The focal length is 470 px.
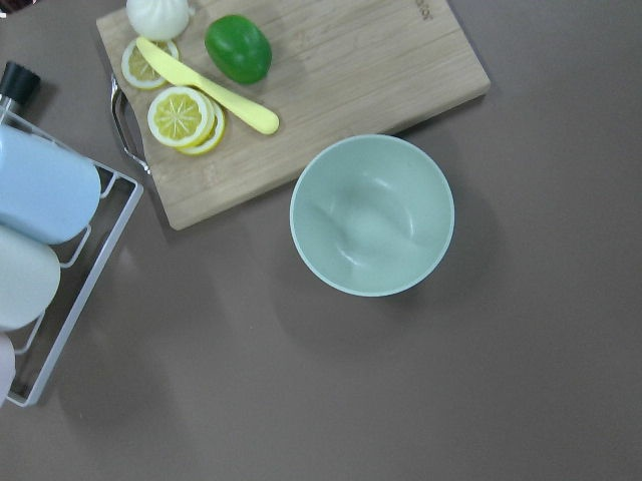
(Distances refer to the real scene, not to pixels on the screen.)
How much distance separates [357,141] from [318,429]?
0.25 metres

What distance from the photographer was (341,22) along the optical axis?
463mm

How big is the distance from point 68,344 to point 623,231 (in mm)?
520

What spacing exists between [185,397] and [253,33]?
1.098 feet

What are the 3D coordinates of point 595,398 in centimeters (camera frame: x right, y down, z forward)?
(23.2, 13.2, 39.4)

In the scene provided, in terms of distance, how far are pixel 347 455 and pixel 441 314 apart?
0.15 m

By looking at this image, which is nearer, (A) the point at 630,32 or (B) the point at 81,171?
(B) the point at 81,171

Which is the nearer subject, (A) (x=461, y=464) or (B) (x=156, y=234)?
(A) (x=461, y=464)

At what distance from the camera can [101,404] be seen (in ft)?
1.40

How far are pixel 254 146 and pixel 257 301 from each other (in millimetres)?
147

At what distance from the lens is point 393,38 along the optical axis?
1.494ft

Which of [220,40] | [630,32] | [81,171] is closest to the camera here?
[81,171]

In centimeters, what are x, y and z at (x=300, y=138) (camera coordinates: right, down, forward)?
(-2.0, -10.0, 44.5)

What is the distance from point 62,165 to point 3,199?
48 mm

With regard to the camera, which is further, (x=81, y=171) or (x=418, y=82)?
(x=418, y=82)

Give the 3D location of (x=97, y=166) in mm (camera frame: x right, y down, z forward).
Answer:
(-224, -77, 468)

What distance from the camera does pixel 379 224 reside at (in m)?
0.44

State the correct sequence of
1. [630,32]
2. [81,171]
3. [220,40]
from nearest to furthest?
[81,171] < [220,40] < [630,32]

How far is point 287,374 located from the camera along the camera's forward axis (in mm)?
419

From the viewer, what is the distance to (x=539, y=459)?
0.39 meters

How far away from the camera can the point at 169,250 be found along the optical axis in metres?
0.45

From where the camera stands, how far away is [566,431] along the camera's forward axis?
1.284 ft

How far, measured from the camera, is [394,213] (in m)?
0.44
